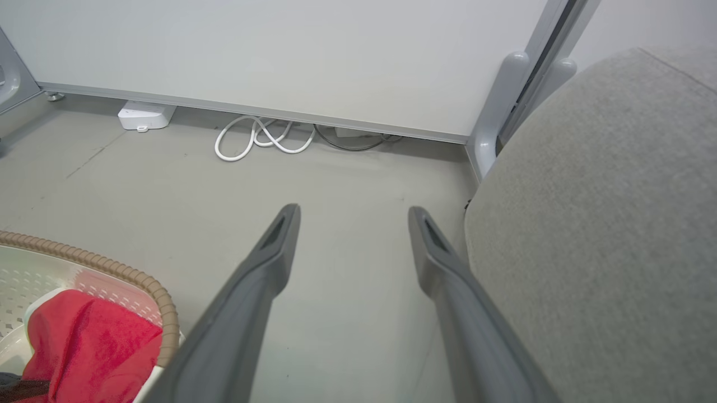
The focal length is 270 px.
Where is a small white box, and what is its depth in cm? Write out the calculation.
Pixel: (145, 115)
Opposite edges: (118, 114), (170, 120)
Size in pixels = √((170 - 118)² + (120 - 114)²) = 52 px
Physical size ≈ 10.5 cm
Distance = focal length × physical size / size in pixels = 270 × 10.5 / 52 = 54.5 cm
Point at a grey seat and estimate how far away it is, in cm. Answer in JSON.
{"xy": [605, 224], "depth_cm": 13.9}
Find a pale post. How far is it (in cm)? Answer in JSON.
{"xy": [504, 106], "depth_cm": 47.6}
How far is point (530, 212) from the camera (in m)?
0.203
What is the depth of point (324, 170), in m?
0.550
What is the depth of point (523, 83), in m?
0.450
